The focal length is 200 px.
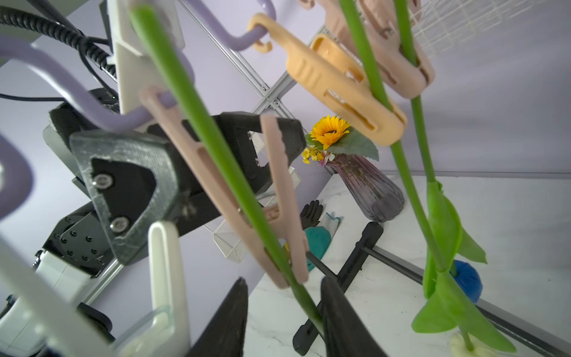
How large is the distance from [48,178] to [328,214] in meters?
0.803

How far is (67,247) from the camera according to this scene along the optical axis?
19.5 centimetres

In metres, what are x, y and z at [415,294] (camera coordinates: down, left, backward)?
(0.192, -0.230, -0.344)

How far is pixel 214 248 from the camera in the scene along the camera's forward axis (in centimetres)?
70.5

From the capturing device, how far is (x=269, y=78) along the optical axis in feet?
2.254

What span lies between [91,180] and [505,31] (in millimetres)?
443

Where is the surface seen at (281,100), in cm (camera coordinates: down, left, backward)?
(-25.8, 0.1, -75.4)

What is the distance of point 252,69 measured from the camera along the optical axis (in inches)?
28.14

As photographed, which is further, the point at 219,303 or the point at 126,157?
the point at 219,303

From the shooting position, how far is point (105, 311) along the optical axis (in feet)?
1.958

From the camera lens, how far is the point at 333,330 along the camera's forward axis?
0.073 m

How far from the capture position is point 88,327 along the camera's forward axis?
6.9 centimetres

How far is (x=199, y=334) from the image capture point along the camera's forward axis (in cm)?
70.7

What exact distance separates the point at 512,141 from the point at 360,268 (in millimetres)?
346

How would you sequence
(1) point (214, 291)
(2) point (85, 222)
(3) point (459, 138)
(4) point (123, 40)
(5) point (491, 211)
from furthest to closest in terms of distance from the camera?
(1) point (214, 291)
(3) point (459, 138)
(5) point (491, 211)
(2) point (85, 222)
(4) point (123, 40)

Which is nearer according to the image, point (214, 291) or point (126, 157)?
point (126, 157)
